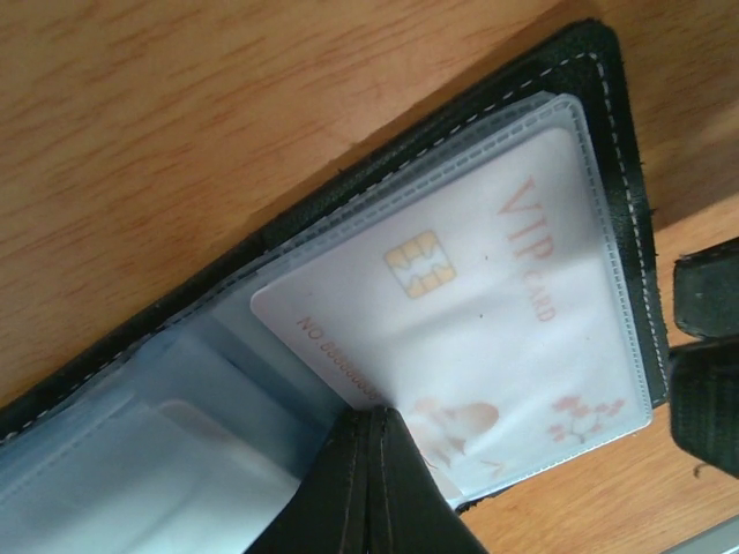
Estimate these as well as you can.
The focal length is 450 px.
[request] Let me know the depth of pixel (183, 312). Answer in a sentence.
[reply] From where the picture was taken, pixel (183, 312) is about 7.2 cm away.
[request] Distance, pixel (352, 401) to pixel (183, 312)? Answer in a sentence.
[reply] A string stretched from pixel (352, 401) to pixel (183, 312) would measure 3.7 cm.
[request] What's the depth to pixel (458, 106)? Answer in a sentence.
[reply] The distance from the camera to pixel (458, 106) is 6.6 cm.
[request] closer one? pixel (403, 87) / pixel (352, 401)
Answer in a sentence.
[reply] Measured from the camera, the closer of pixel (403, 87) and pixel (352, 401) is pixel (403, 87).
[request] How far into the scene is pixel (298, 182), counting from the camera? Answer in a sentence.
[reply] The distance from the camera to pixel (298, 182) is 6.7 cm.
